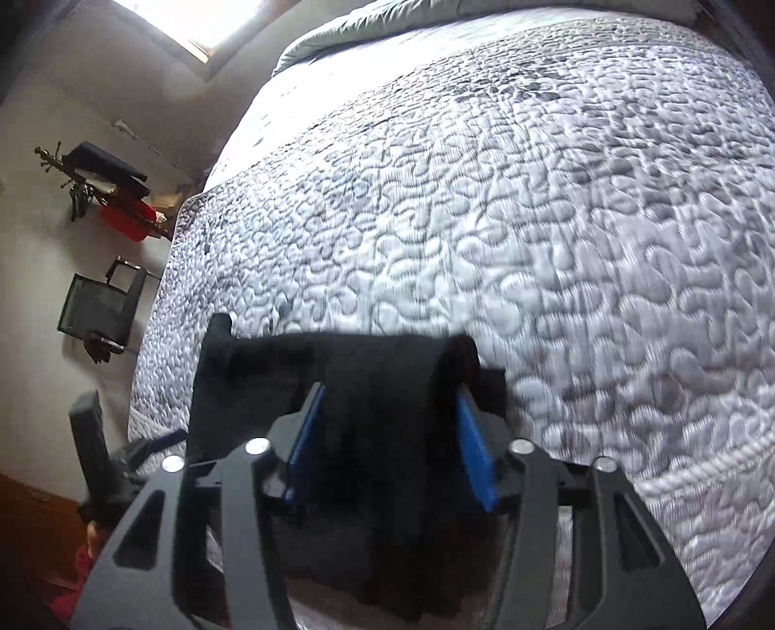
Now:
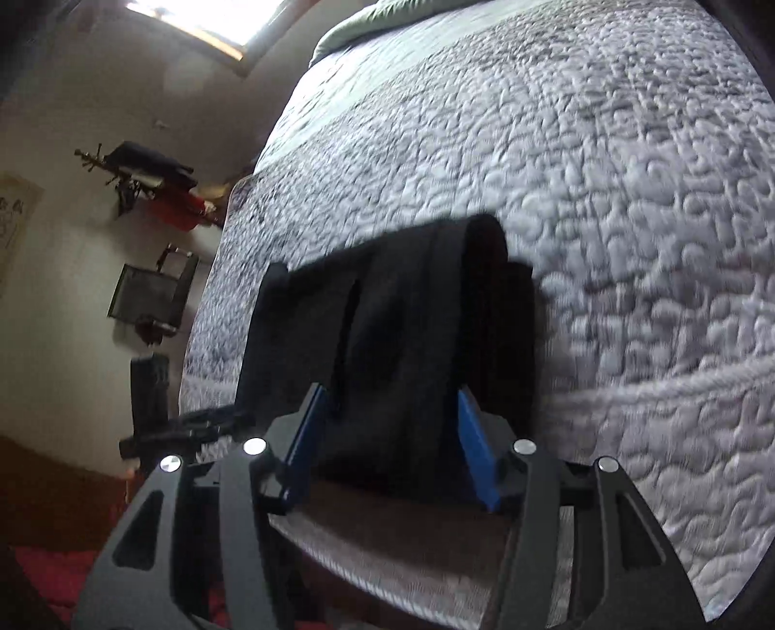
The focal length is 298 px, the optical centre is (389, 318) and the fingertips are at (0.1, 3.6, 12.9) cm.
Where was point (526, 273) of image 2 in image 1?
[499, 378]
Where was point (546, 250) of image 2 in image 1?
[525, 349]
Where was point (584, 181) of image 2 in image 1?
[575, 266]
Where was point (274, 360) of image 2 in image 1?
[222, 423]
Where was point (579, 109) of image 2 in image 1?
[573, 168]
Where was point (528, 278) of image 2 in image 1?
[501, 383]
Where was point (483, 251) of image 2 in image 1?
[455, 375]
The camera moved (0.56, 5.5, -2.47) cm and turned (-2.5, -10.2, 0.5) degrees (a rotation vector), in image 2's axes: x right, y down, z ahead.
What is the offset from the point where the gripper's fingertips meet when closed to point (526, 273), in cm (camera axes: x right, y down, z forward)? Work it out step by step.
In image 1: (499, 378)
Lens distortion: too large to triangulate
Depth by eye ≈ 16.9 cm
Right of the camera ≈ 8.5 cm
Down from the camera ≈ -2.8 cm
Offset = (right, down, depth) − fingertips = (8.5, -2.8, 16.9) − (0.1, 3.6, 12.9) = (8.4, -6.4, 4.0) cm
Between the fingers? no
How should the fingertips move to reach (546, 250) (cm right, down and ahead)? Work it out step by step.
In image 1: (525, 349)
Lens distortion: too large to triangulate
Depth by eye ≈ 17.1 cm
Right of the camera ≈ 10.2 cm
Down from the camera ≈ -4.4 cm
Offset = (right, down, depth) − fingertips = (10.2, -4.4, 17.1) − (0.1, 3.6, 12.9) = (10.1, -8.0, 4.2) cm
Between the fingers? no
